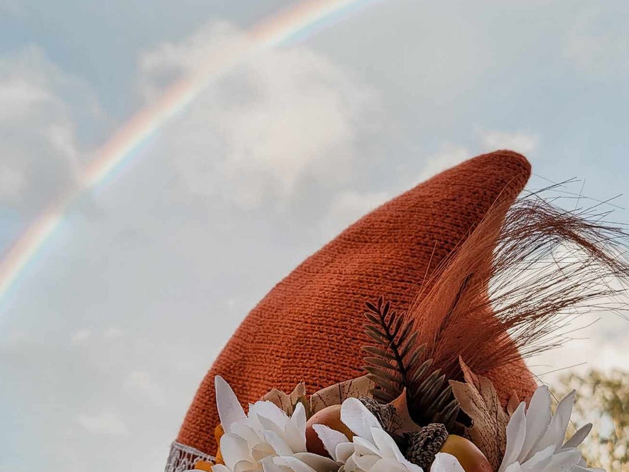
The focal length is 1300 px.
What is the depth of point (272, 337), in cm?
73.1
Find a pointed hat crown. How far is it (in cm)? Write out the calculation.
Location: (353, 280)
Endpoints: (179, 436), (526, 159)
Size in pixels = √((526 - 179)² + (436 - 159)²) = 444 px
Actual size ≈ 25.0 cm
Distance = focal length · actual size / size in pixels = 1300 · 25.0 / 444 = 73.2 cm
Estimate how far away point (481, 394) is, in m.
0.64
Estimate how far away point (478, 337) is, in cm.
66.3
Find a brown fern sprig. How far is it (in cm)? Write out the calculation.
Location: (406, 367)
Endpoints: (365, 305), (450, 430)
Size in pixels = √((450 - 365)² + (430 - 305)²) = 151 px
Actual size ≈ 7.3 cm
Distance = focal length · actual size / size in pixels = 1300 · 7.3 / 151 = 62.8 cm
